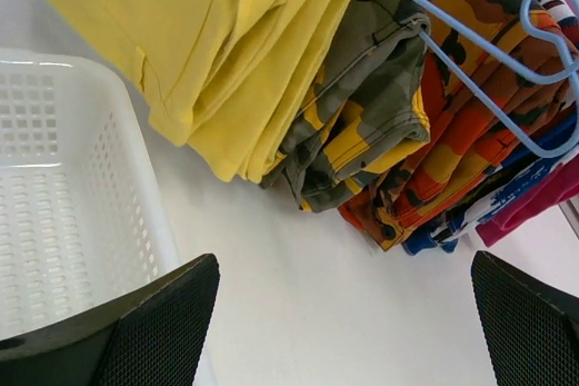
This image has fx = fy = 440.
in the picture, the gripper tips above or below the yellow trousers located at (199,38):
Below.
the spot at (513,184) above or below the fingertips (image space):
Above.
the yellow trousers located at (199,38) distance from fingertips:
22 centimeters.
